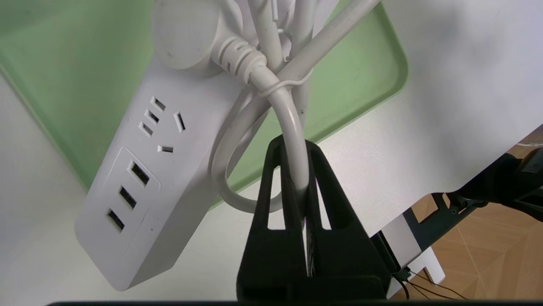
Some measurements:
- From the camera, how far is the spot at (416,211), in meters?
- About 0.482 m
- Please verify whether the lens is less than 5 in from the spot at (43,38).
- No
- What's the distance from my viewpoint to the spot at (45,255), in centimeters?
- About 24.8 cm
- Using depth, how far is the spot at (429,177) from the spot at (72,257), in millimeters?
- About 420 mm
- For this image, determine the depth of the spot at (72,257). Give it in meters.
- About 0.254 m
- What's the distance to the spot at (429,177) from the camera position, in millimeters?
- About 366 mm
